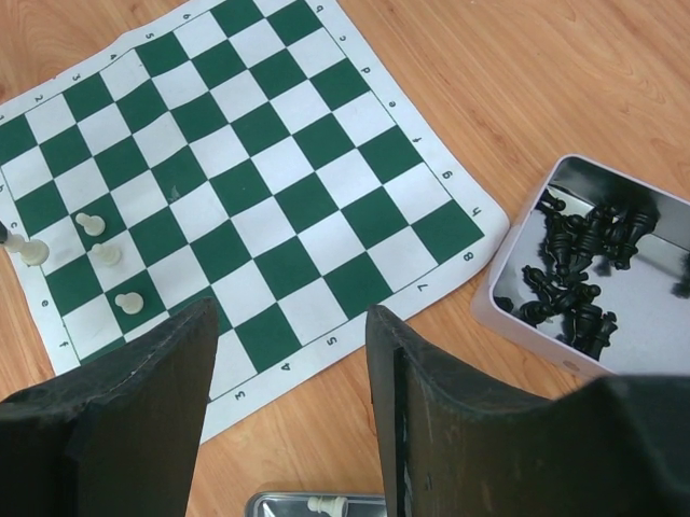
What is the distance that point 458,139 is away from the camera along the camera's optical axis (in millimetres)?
360

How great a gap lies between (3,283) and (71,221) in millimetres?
72

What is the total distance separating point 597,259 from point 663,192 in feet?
0.197

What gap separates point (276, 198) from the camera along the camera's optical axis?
0.350 m

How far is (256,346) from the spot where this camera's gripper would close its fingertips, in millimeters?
186

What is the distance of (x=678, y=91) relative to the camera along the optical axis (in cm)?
36.5

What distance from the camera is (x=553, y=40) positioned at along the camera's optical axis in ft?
1.242

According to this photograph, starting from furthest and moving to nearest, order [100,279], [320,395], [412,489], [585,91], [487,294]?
[585,91]
[100,279]
[320,395]
[487,294]
[412,489]

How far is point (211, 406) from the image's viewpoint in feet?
1.029

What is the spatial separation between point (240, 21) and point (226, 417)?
0.326 meters

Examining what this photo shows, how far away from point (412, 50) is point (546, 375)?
0.267 m

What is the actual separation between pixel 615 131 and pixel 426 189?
147 millimetres

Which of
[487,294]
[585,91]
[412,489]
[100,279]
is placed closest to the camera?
[412,489]

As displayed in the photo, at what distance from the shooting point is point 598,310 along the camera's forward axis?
12.13 inches

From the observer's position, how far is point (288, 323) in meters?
0.326

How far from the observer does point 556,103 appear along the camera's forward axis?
1.197 ft

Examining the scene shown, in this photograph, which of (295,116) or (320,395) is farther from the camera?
(295,116)

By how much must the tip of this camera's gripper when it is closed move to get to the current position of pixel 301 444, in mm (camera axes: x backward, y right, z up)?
(-160, -12, -107)

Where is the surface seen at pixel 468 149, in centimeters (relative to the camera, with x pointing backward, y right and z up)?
(-35.8, 9.3, 8.3)

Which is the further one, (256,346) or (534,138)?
(534,138)

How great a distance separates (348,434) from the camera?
309 millimetres

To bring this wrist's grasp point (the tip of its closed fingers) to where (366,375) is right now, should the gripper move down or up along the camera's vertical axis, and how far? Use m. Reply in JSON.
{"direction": "down", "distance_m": 0.063}

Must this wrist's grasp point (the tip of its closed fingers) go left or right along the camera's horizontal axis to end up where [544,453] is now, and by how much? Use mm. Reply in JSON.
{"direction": "right", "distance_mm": 36}

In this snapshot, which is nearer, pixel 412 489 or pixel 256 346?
pixel 412 489

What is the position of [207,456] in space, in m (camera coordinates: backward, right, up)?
(-0.307, -0.094, -0.134)

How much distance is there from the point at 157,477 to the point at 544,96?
1.237ft

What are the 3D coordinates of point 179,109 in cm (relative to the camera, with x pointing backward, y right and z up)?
(-37.1, -13.7, 12.3)
